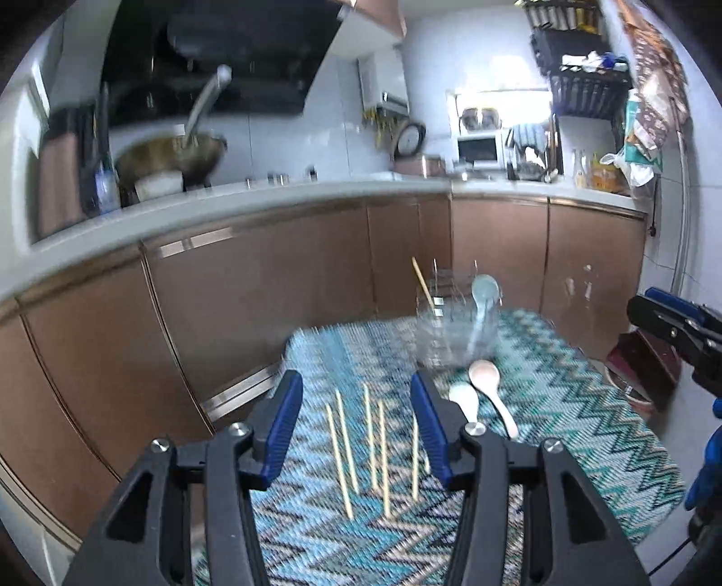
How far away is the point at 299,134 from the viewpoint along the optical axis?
1131 mm

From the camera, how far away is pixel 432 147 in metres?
1.61

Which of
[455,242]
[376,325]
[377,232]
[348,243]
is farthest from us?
[455,242]

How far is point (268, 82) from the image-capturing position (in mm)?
795

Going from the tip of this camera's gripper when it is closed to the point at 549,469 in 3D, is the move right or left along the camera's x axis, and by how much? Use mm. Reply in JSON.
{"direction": "right", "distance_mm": 55}

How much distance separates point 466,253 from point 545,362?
0.86 meters

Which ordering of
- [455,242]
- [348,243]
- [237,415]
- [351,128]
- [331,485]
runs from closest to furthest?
[331,485], [237,415], [348,243], [455,242], [351,128]

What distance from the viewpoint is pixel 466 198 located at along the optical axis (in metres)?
1.10

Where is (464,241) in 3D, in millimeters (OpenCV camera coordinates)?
(490, -283, 1181)

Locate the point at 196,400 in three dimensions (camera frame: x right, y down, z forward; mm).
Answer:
(-319, 193, 460)

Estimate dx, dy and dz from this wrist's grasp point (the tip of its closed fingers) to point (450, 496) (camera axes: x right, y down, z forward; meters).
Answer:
(0.103, 0.178, 0.108)

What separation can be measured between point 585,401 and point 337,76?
1.77 meters

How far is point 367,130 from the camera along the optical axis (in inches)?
57.12

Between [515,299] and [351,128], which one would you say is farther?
[351,128]

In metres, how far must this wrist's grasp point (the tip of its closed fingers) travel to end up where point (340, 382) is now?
0.35

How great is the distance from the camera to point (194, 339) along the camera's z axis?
1.456 feet

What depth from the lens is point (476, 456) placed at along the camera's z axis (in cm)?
6.7

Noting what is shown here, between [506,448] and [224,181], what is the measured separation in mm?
1164

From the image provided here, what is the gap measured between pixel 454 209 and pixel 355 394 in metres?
1.03

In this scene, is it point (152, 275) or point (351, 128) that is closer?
point (152, 275)

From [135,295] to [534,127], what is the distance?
5.554 feet

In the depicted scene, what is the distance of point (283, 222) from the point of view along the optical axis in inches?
21.53

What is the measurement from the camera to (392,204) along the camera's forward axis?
2.708 feet

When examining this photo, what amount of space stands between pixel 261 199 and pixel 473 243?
0.97 m

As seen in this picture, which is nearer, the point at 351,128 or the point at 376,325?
the point at 376,325

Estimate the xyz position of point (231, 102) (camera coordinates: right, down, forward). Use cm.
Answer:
(-48.3, -77.5, 77.3)

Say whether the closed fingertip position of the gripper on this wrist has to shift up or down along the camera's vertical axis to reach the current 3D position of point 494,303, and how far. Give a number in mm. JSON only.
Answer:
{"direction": "up", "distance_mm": 35}
